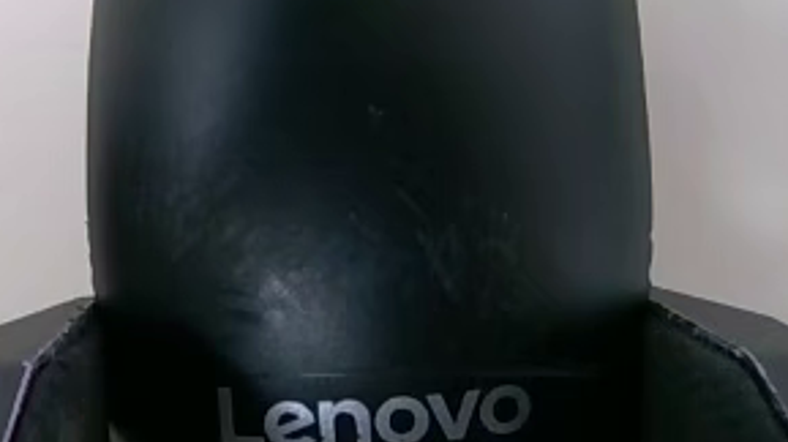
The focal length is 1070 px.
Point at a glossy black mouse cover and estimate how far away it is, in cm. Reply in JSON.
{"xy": [372, 200], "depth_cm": 8.5}
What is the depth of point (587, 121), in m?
0.090
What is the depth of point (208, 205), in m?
0.089
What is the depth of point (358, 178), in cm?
8.6
